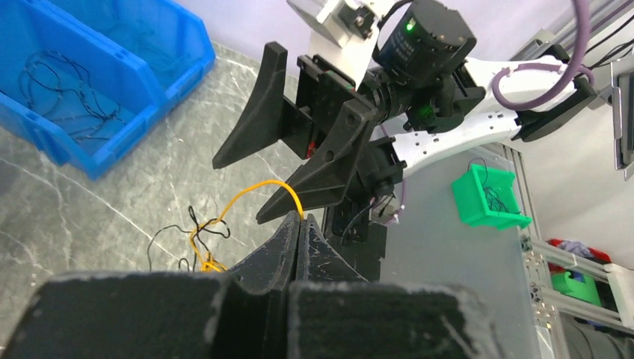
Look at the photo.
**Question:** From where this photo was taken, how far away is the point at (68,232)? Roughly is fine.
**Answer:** 43 cm

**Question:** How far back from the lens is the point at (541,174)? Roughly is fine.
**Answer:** 130 cm

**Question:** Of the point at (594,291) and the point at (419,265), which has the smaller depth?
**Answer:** the point at (419,265)

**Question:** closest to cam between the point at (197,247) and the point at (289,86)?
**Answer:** the point at (197,247)

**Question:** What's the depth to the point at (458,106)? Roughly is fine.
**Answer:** 34 cm

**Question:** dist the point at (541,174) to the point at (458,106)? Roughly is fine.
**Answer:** 122 cm

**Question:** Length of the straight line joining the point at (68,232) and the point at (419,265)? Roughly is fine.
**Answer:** 58 cm

